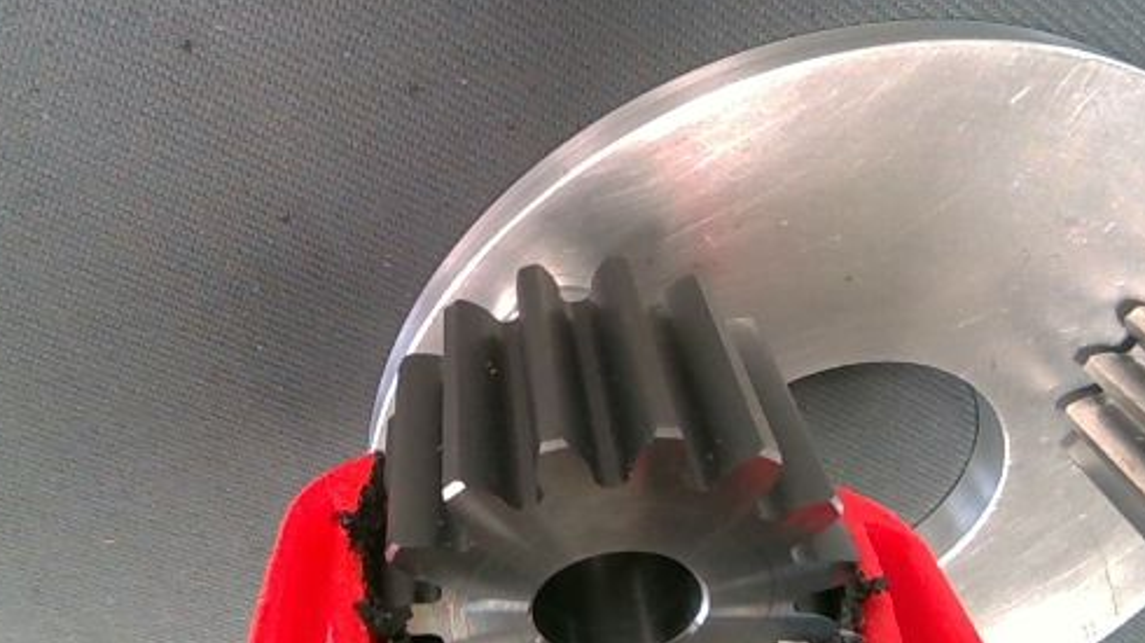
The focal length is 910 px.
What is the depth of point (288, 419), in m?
0.123
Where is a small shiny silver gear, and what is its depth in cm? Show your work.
Pixel: (615, 510)
Edges: (388, 532), (817, 466)
Size in the image = √((817 − 388)² + (532 − 466)²) = 434 px
Actual size ≈ 3.5 cm
Distance from the camera = focal length × actual size / size in the image = 910 × 3.5 / 434 = 7.3 cm
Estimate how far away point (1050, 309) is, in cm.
11.5
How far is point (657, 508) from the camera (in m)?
0.071
